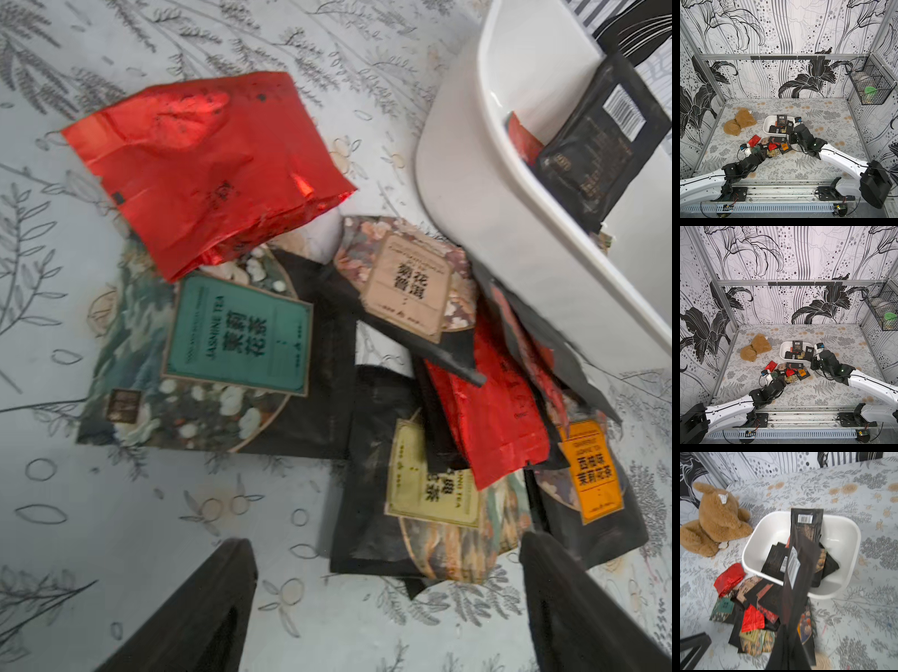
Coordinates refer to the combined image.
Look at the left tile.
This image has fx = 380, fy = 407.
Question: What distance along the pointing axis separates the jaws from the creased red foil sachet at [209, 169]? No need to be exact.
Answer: 0.08 m in the pointing direction.

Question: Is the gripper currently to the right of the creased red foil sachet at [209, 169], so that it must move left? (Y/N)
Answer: Y

